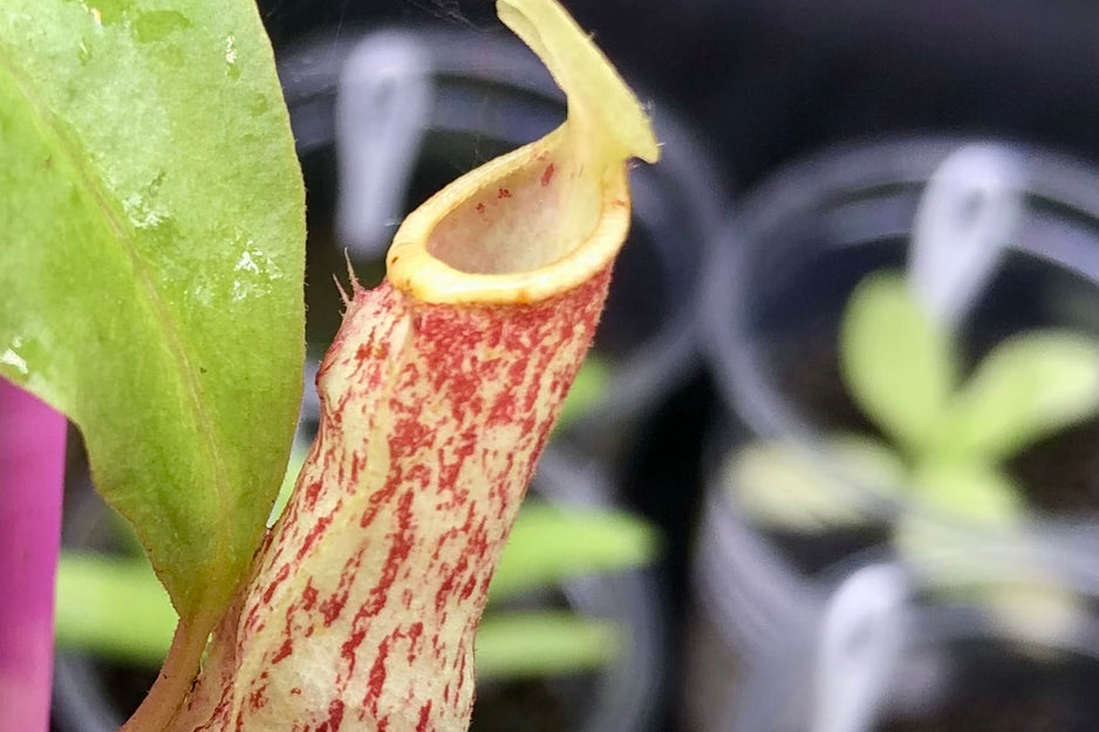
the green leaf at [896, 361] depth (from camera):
19 inches
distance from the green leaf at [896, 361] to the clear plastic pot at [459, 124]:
4 inches
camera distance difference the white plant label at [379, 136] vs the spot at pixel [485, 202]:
10 inches
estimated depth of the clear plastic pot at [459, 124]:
19 inches
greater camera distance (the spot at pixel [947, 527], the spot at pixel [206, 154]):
the spot at pixel [947, 527]
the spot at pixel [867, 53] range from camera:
18 inches
